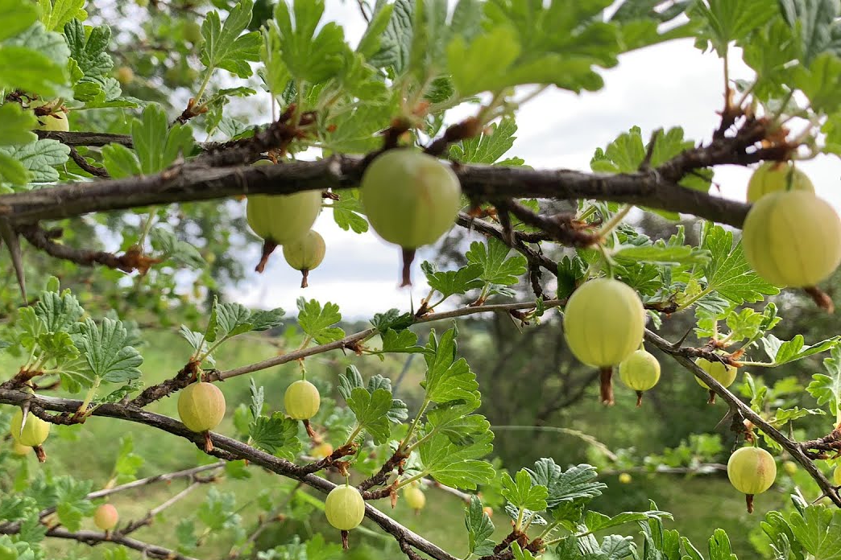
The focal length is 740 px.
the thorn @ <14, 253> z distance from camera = 11.0 centimeters
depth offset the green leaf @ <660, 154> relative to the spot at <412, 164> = 2.7 centimeters
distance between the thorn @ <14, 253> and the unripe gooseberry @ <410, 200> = 5.9 centimeters
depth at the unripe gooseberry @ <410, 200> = 10.1 centimeters
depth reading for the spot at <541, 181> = 10.8 centimeters
